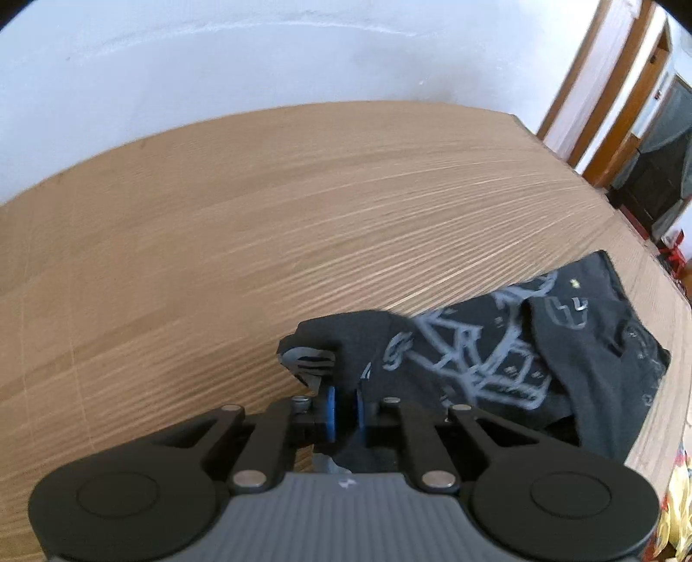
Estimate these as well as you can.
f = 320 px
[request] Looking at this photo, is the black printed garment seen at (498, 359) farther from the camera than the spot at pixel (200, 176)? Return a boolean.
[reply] False
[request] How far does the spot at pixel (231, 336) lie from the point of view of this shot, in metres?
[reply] 0.230 m.
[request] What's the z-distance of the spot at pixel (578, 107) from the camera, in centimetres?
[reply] 102.4 cm.
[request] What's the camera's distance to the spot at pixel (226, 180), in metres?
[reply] 0.325 m.
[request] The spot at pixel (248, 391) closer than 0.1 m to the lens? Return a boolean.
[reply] False
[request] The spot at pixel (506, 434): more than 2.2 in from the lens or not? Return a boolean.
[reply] True
